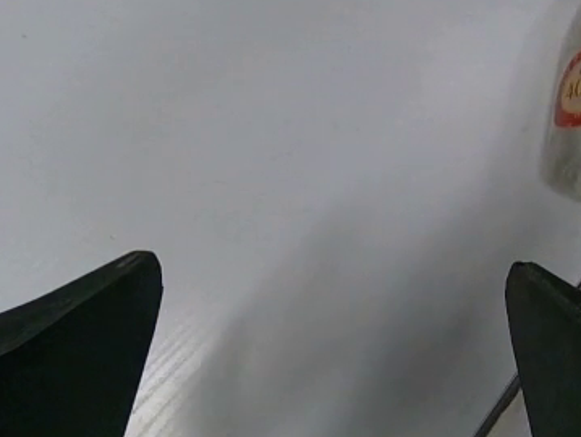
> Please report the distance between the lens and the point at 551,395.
112mm
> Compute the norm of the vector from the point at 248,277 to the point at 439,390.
91mm
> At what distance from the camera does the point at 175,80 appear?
285mm
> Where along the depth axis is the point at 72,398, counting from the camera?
111mm
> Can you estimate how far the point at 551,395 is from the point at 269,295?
162mm
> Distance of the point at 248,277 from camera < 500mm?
yes
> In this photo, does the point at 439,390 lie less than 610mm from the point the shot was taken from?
yes
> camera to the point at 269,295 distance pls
264mm
